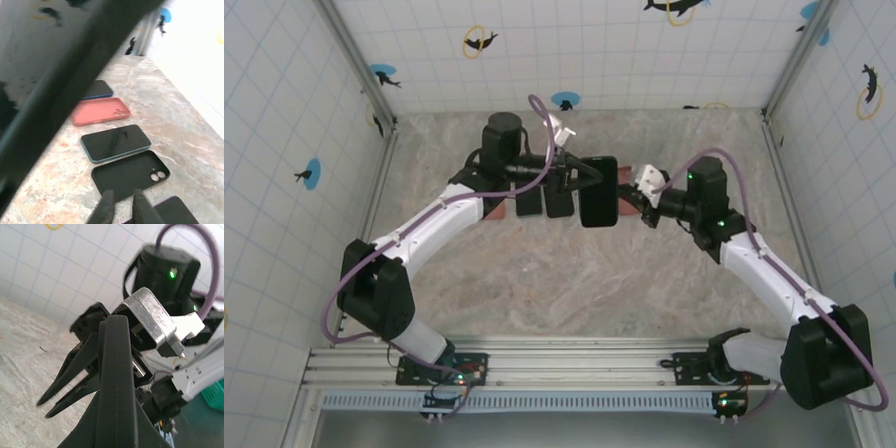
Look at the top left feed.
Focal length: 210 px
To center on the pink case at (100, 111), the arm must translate left.
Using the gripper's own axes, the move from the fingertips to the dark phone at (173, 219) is 8.6 centimeters to the right, 22.0 centimeters down and 17.0 centimeters forward.
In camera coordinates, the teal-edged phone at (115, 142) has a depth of 43.4 centimeters.
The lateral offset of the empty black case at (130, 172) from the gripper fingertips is 1.7 centimeters to the right.
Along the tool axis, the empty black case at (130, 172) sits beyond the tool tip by 24.7 centimeters.
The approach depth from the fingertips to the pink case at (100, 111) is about 39.2 centimeters.
